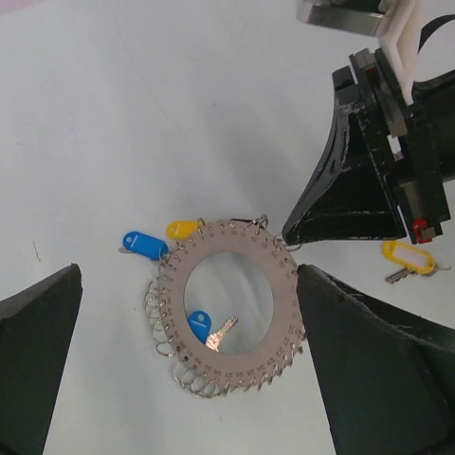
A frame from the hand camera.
How much distance separates the camera from the yellow key at pixel (402, 253)? (in metres) Leave out the unit.
0.363
the blue key tag at pixel (200, 321), width
(in metres) Leave out the unit.
0.023
